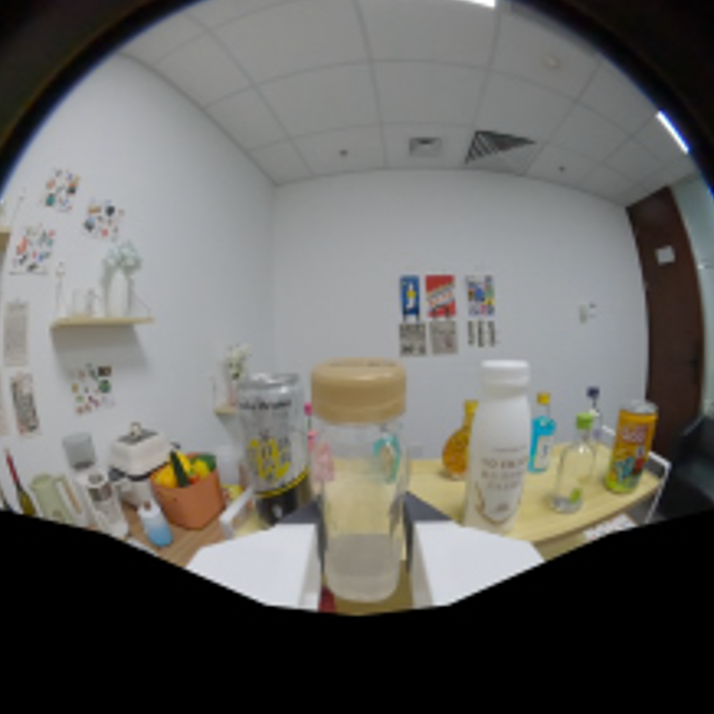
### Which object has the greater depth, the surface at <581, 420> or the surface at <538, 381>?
the surface at <538, 381>

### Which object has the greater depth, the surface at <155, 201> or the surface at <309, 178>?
the surface at <309, 178>

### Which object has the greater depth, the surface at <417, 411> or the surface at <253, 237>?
the surface at <417, 411>

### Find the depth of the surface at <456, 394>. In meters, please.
1.98 meters

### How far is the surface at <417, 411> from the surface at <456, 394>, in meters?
0.31 meters

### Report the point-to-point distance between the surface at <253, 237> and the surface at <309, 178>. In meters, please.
0.76 meters

